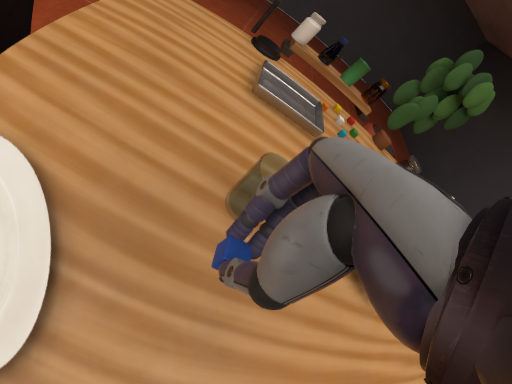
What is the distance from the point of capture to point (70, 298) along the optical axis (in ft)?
0.597

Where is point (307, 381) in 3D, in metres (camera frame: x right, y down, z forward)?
(0.072, 0.267, 0.283)

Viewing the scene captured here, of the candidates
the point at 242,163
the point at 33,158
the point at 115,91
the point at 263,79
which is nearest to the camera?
the point at 33,158

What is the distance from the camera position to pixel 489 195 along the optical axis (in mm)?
2870

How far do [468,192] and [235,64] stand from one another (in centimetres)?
456.8

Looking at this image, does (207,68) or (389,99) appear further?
(389,99)

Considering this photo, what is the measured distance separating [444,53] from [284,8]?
3957 millimetres

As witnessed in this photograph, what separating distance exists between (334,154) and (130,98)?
0.339 meters

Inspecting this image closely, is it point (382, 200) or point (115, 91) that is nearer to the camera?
point (382, 200)

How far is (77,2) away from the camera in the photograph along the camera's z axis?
4.140 ft

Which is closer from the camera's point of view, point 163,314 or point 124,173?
point 163,314

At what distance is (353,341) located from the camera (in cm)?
36.8

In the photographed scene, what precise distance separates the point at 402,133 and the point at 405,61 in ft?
5.839

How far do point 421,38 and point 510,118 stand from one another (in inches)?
107.03

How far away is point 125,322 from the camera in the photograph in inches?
8.06

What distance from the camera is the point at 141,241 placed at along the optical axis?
255 millimetres

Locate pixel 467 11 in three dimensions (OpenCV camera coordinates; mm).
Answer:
(4784, -4083, 3233)

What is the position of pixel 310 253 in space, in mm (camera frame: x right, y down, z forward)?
(18, 21, 83)

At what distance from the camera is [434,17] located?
12.089ft

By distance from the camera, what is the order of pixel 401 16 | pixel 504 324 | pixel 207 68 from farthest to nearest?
pixel 401 16, pixel 207 68, pixel 504 324

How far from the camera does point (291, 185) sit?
0.500ft

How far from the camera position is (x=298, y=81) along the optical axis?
72.3 centimetres

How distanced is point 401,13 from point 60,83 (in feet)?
20.386
